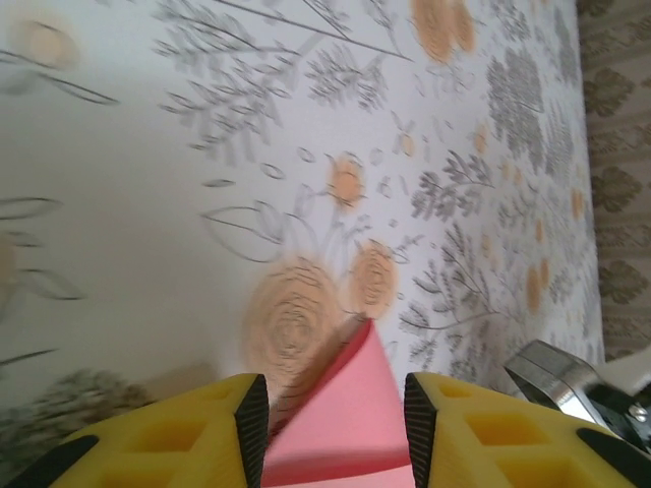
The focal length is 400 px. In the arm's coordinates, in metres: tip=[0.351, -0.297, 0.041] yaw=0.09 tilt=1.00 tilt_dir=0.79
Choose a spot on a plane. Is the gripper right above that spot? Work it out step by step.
Plane: at (351, 417)
Spot straight below the gripper: (268, 376)
Error right in the picture ≈ 0.031 m
Error up in the picture ≈ -0.017 m
Picture right, in the arm's axes = (cos(yaw), sin(yaw)) = (cos(0.09), sin(0.09)) = (0.996, 0.090)
Picture up, in the arm's axes = (-sin(yaw), cos(yaw)) = (-0.090, 0.996)
Move = error right × picture right + error up × picture up = 0.031 × (0.996, 0.090) + (-0.017) × (-0.090, 0.996) = (0.032, -0.014) m
Target = tip + move = (0.351, -0.297) + (0.032, -0.014) = (0.383, -0.311) m
Length of the move = √(0.032² + (-0.014)²) = 0.035 m
Lined up (within 0.02 m)? 0.035 ≥ 0.02, so no
